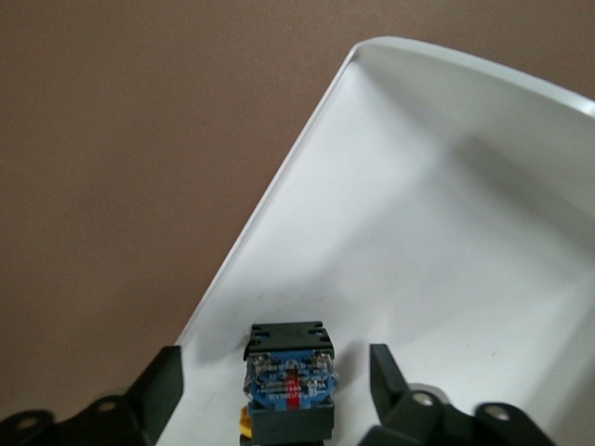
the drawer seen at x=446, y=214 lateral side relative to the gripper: Right.
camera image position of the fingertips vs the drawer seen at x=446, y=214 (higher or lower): Lower.
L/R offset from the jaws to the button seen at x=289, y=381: Right by 0.7 centimeters.
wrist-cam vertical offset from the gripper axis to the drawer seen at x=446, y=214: Up by 6.3 centimeters.
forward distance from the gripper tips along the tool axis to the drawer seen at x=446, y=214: 1.4 centimeters.
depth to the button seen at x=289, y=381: 14.3 centimeters.
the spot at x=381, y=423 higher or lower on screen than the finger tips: Lower.
